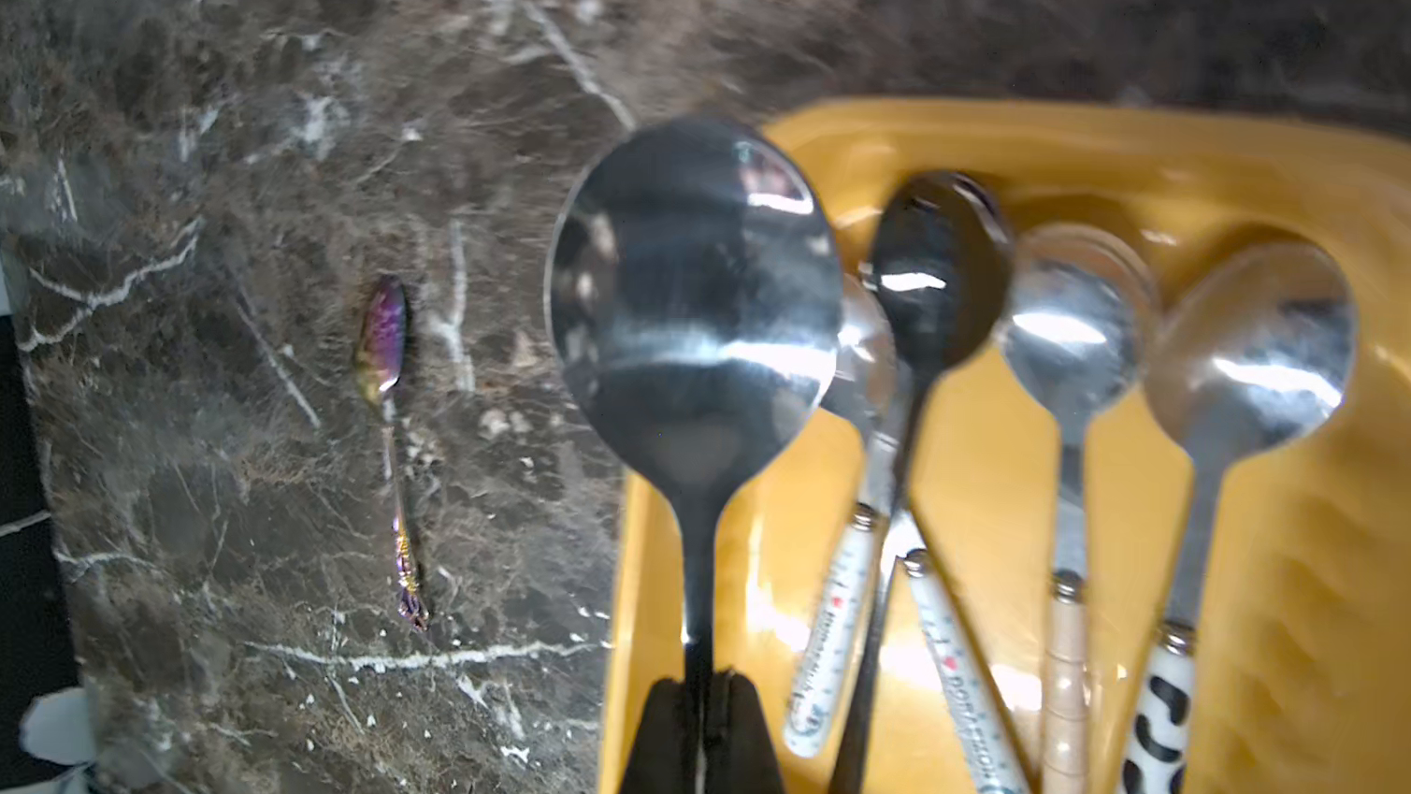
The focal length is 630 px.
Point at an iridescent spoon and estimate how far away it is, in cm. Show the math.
Position in the image: (386, 319)
Endpoints: (376, 286), (400, 613)
Span in pixels = √((400 − 376)² + (613 − 286)²) = 328 px
Physical span ≈ 15.9 cm
Depth = focal length × physical span / span in pixels = 630 × 15.9 / 328 = 30.5 cm
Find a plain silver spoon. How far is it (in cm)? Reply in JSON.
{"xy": [1253, 354], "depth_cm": 14.1}
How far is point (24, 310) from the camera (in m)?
0.477
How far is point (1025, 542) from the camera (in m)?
0.185
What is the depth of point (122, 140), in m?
0.382
